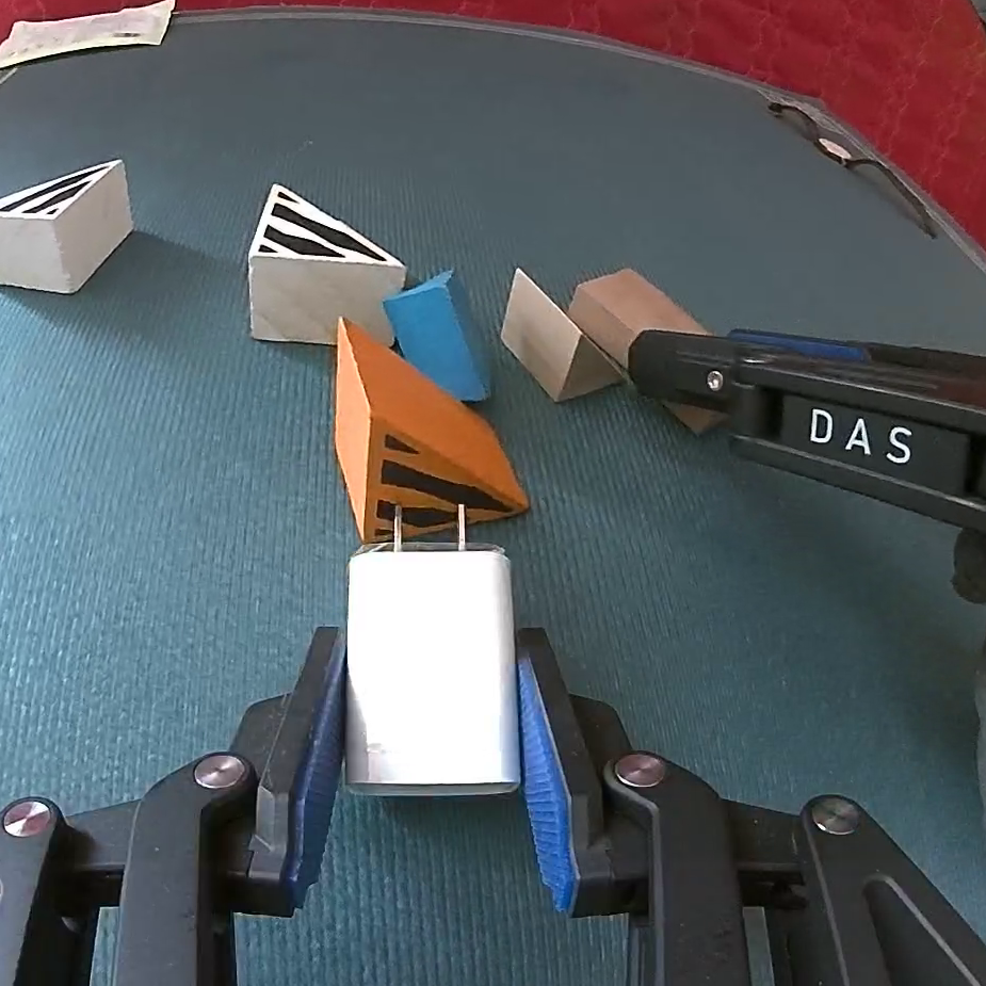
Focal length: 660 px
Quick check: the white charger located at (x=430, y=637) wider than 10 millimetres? Yes.
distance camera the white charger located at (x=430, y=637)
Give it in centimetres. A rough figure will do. 11 centimetres.
